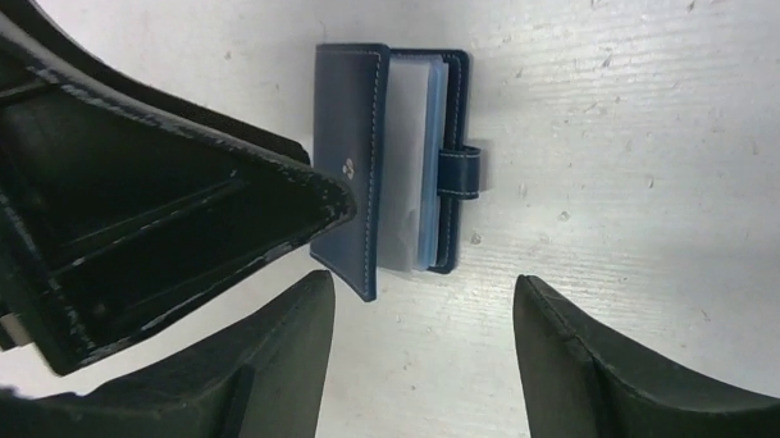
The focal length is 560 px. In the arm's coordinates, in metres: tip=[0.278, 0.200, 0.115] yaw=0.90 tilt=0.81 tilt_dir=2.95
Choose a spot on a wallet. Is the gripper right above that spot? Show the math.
Wallet: pixel (390, 104)
Spot straight below the gripper: (533, 216)
Gap right in the image ≈ -0.059 m
Gap up in the image ≈ 0.050 m
Image right, in the arm's axes = (cos(yaw), sin(yaw)) = (cos(0.90), sin(0.90)) = (0.622, 0.783)
Image up, in the arm's axes = (-sin(yaw), cos(yaw)) = (-0.783, 0.622)
Move = gap right × image right + gap up × image up = -0.059 × (0.622, 0.783) + 0.050 × (-0.783, 0.622) = (-0.076, -0.015) m
New position = tip + move = (0.278, 0.200) + (-0.076, -0.015) = (0.202, 0.185) m
Length of the move = √((-0.076)² + (-0.015)²) = 0.077 m
Lined up (within 0.02 m)? 0.077 ≥ 0.02, so no
